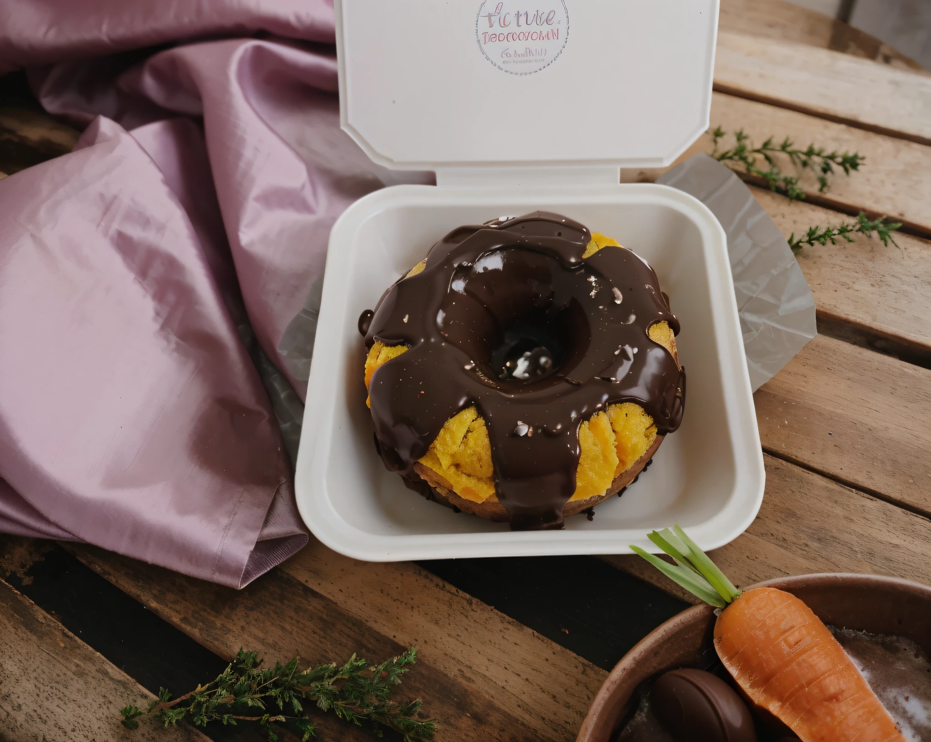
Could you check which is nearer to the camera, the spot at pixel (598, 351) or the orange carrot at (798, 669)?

The orange carrot at (798, 669).

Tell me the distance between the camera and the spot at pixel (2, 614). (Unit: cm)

30.1cm.

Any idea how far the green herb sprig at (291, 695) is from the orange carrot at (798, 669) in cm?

16.1cm.

